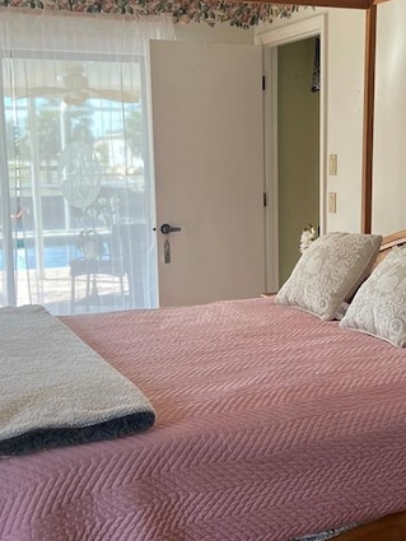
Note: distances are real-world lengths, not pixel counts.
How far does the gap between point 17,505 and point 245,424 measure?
0.58 meters

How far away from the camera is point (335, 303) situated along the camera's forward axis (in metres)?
3.13

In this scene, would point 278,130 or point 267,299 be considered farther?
point 278,130

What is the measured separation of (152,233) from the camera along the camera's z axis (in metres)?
4.87

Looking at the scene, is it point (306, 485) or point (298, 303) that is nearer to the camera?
point (306, 485)

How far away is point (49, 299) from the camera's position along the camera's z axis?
470 centimetres

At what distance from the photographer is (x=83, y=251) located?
4751 mm

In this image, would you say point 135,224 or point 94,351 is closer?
point 94,351

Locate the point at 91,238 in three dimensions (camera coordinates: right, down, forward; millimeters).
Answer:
(-679, -195, 4755)

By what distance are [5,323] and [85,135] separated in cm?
202

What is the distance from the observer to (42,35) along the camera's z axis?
4545 millimetres

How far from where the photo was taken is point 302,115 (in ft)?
17.4

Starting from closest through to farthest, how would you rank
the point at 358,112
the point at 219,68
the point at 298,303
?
the point at 298,303 < the point at 358,112 < the point at 219,68

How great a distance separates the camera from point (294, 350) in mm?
2652

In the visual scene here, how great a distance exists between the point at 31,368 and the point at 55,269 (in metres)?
2.45

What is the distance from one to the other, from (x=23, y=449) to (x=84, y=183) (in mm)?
3049

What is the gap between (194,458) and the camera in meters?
1.89

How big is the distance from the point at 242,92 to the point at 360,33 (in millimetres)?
1094

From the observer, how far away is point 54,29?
15.0 ft

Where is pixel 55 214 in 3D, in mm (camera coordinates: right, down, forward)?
(-875, -335, 4660)

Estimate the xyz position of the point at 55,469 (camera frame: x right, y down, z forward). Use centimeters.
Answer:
(-33, 45, 178)

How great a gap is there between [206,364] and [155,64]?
263 cm

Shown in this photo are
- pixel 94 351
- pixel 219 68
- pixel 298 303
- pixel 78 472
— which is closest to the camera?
pixel 78 472
